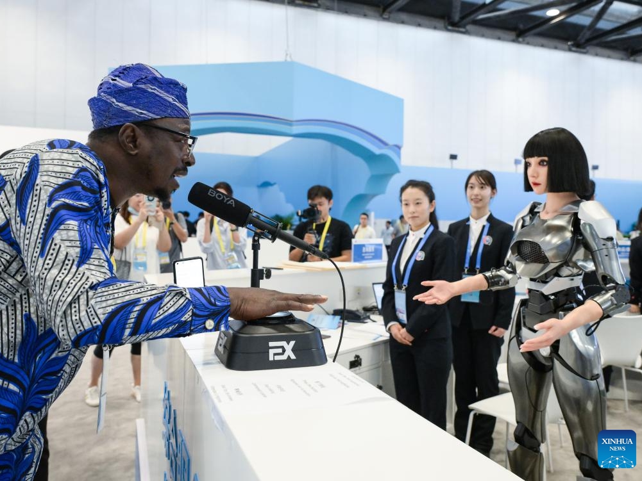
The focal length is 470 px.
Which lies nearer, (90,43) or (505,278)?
(505,278)

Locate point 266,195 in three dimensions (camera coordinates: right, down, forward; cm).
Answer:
(-120, -101, 1030)

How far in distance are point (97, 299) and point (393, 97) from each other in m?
7.79

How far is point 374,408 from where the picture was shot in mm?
758

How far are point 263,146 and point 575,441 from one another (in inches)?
382

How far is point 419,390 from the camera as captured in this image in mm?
2438

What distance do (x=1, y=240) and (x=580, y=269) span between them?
1800mm

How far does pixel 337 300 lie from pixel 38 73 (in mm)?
8873

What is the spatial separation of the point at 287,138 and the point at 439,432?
403 inches

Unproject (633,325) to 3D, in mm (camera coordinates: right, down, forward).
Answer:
(2011, 545, 3000)

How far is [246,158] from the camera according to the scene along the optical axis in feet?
34.3

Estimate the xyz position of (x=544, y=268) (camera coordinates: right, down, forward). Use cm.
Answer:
(86, 11, 180)

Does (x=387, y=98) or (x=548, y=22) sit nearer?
(x=387, y=98)

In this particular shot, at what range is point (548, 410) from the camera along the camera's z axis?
2.12 metres

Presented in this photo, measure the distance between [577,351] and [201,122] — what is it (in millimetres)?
5545

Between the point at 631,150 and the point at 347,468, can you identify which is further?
the point at 631,150

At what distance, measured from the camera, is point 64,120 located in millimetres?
9315

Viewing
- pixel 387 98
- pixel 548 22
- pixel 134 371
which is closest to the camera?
pixel 134 371

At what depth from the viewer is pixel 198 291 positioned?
784mm

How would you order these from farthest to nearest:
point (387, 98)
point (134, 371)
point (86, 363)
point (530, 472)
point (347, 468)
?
point (387, 98) > point (86, 363) > point (134, 371) > point (530, 472) > point (347, 468)

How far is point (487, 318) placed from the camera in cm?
261

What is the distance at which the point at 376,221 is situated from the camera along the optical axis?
11.1 m

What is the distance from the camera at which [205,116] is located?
6.26 metres
